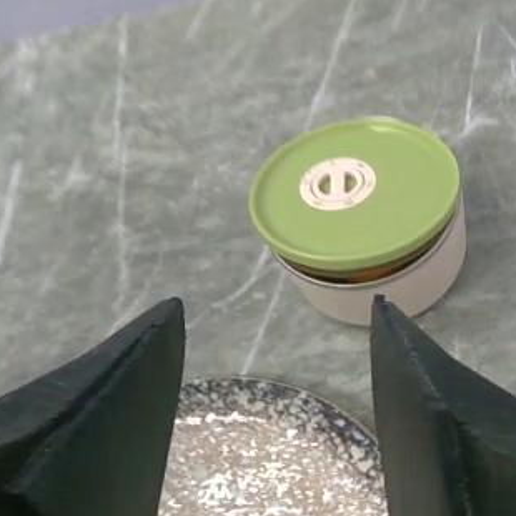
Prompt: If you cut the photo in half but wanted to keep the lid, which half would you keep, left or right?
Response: right

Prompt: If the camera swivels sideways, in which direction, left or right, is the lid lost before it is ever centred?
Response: left

